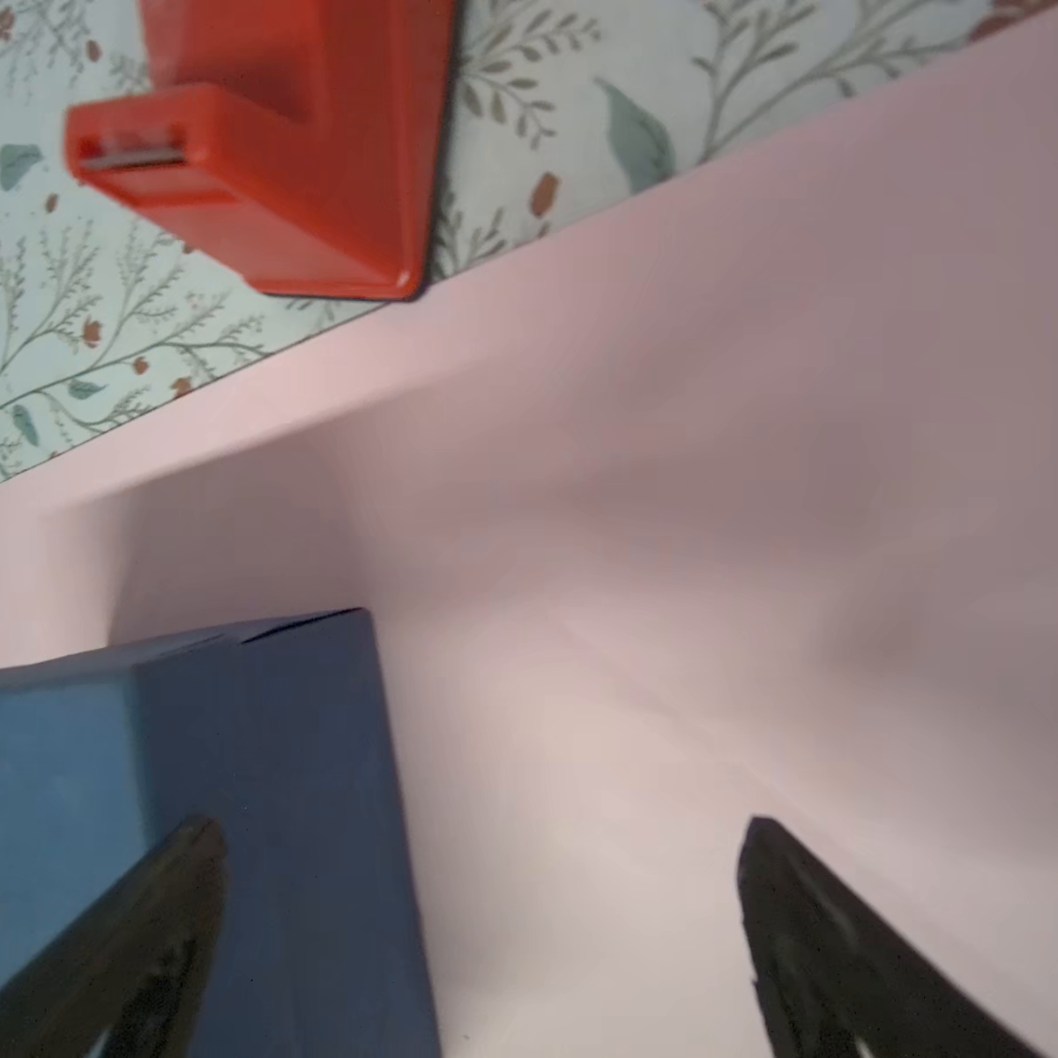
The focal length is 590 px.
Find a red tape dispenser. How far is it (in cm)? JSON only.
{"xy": [273, 156], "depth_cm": 11.6}
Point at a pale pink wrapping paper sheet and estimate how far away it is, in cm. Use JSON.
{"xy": [815, 504], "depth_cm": 12.8}
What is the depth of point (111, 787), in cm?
10.8
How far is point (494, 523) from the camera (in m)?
0.16
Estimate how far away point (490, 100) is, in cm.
15.5
